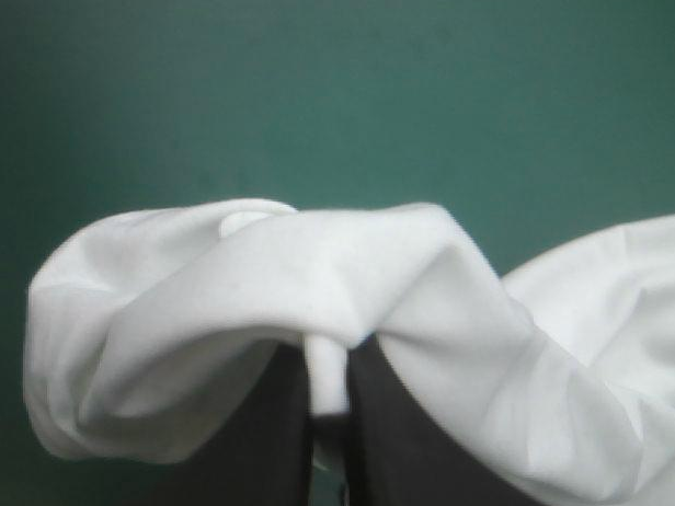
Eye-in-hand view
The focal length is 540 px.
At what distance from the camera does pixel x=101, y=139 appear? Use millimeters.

347 millimeters

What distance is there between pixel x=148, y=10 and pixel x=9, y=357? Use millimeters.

249 millimeters

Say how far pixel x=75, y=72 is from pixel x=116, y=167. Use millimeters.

76 millimeters

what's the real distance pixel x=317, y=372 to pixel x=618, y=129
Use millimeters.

405 millimeters

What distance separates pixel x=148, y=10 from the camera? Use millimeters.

381 millimeters

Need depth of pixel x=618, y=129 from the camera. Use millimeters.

420 millimeters

